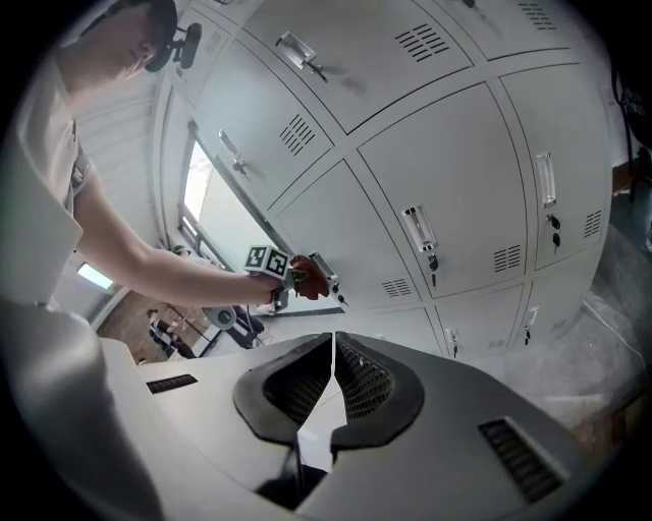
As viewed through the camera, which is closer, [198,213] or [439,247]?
[439,247]

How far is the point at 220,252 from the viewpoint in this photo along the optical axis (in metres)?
2.373

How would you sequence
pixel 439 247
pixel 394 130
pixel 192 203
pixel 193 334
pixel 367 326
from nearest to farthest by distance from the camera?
pixel 394 130 → pixel 439 247 → pixel 367 326 → pixel 192 203 → pixel 193 334

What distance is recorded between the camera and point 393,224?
0.983 ft

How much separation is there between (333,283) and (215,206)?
206.6cm

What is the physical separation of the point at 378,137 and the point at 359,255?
0.259 m

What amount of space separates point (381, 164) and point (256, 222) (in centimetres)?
146.0

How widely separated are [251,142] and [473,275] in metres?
0.611

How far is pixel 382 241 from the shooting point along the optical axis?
13.12 inches

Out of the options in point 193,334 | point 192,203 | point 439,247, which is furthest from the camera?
point 193,334

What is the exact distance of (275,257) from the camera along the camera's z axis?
1.114 ft

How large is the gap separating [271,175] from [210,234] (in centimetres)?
259.8

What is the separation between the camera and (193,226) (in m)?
2.254

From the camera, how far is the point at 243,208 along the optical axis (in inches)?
58.40

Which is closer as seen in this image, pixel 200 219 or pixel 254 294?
pixel 254 294

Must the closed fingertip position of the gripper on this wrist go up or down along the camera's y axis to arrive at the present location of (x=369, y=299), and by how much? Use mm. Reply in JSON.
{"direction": "down", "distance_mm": 74}

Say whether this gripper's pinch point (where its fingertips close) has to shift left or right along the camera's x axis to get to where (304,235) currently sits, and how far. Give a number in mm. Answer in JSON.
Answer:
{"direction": "left", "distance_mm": 61}

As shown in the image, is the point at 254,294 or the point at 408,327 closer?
the point at 254,294

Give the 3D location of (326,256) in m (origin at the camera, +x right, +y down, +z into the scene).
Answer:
(-0.008, -0.007, 0.427)

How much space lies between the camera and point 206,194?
1.632 m

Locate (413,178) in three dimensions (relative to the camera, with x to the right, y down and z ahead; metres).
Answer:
(0.147, -0.143, 0.233)

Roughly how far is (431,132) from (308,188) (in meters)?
0.258

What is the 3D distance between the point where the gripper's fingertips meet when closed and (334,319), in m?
1.338

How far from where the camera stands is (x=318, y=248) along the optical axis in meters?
0.420

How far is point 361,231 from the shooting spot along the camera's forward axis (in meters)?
0.339

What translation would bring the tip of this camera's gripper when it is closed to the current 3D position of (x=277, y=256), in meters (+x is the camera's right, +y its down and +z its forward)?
(-0.112, -0.059, 0.237)

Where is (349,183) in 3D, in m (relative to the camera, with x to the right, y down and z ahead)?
(0.040, -0.149, 0.283)
